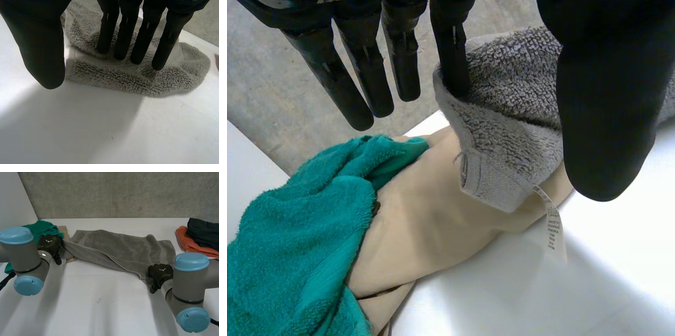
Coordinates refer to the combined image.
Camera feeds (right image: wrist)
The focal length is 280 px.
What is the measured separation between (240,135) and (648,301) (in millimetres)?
676

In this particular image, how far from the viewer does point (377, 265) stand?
0.223 meters

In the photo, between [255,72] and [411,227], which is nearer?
[411,227]

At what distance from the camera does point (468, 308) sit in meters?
0.183

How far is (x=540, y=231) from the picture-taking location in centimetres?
19.3

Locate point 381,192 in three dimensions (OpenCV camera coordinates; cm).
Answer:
(-7.4, 2.4, 29.0)

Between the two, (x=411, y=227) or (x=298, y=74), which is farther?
(x=298, y=74)

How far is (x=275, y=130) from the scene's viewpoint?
570mm

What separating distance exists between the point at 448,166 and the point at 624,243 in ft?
0.462

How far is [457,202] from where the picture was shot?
22.1cm

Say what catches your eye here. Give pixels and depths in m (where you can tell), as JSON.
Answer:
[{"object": "green towel", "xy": [290, 237], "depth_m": 0.257}, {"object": "care label", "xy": [553, 227]}, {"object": "beige cloth", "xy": [429, 217], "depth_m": 0.227}]

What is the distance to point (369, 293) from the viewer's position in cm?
21.7

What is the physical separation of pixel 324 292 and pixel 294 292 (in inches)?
1.33

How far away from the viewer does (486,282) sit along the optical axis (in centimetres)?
18.8

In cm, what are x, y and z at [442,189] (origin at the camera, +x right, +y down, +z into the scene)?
(-0.8, 1.6, 23.3)

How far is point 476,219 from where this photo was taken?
0.208 meters

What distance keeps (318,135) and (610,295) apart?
60.2cm

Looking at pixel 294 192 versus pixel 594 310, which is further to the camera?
pixel 294 192
